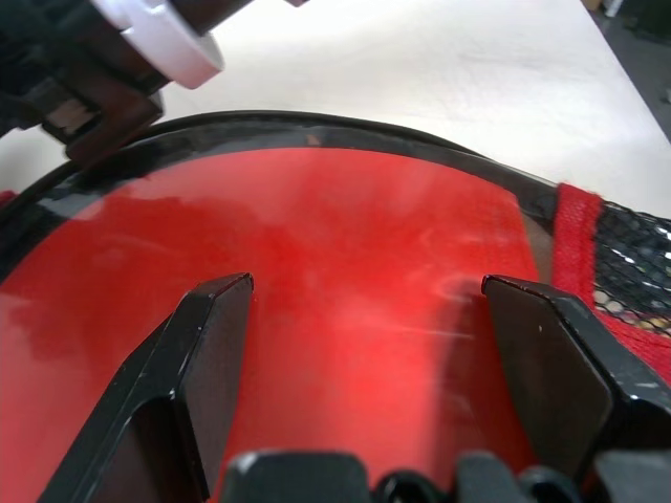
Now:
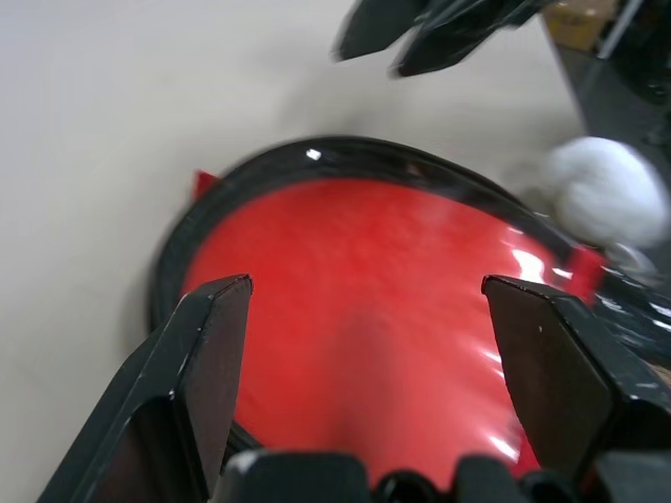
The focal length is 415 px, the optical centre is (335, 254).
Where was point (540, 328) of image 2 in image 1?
on the gripper
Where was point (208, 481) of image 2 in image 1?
on the gripper
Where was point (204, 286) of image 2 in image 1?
on the gripper
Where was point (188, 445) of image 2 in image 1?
on the gripper
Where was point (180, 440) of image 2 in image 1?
on the gripper
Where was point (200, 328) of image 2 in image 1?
on the gripper
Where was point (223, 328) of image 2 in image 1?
on the gripper
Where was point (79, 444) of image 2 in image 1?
on the gripper
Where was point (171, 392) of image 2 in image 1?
on the gripper
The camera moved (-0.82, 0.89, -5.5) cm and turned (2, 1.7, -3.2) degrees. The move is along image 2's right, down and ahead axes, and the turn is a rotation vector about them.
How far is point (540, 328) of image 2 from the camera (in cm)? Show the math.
Match in image 1: it moves with the camera, so can't triangulate
Estimated depth ~ 7.7 cm
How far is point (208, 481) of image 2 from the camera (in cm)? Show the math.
Match in image 1: it moves with the camera, so can't triangulate
Estimated depth ~ 6.7 cm
